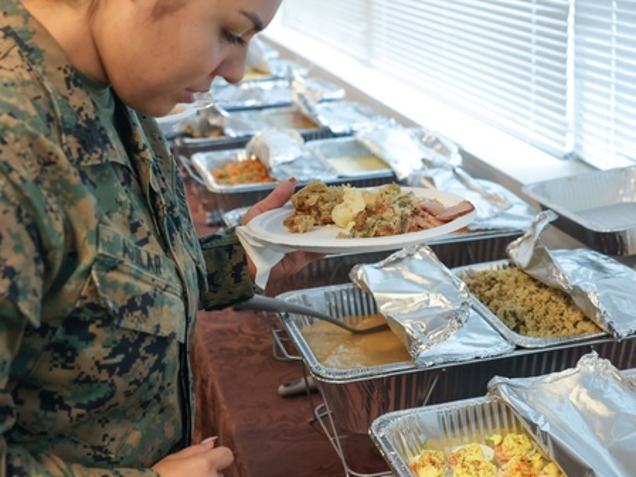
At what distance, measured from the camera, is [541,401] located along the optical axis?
0.99m

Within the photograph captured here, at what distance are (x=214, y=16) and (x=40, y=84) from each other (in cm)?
13

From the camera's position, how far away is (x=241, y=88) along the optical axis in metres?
2.80

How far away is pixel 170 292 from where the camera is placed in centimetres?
80

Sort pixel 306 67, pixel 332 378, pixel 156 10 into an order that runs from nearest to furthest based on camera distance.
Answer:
pixel 156 10, pixel 332 378, pixel 306 67

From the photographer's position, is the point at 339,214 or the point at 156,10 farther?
the point at 339,214

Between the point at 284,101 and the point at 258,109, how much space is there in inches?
3.5

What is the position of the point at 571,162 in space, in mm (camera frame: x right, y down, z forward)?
(483, -146, 1999)

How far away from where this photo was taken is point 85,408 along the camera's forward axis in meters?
0.79

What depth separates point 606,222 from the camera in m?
1.55

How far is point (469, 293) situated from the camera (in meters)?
1.26

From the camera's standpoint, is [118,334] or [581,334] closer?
[118,334]

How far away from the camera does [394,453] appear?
3.14ft

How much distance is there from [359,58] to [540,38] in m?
1.31

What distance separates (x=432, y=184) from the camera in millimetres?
1816

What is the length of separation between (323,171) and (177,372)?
1.11 metres

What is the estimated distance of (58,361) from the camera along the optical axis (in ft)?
2.47

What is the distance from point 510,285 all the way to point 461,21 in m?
1.25

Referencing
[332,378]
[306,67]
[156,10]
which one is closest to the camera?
[156,10]

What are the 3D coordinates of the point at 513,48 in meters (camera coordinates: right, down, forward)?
(0.41, -0.40, 2.19)

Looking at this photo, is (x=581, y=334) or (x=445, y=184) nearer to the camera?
(x=581, y=334)

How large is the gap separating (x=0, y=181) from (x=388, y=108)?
2081 millimetres

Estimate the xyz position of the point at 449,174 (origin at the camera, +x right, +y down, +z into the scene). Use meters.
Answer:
(0.23, -0.11, 1.85)
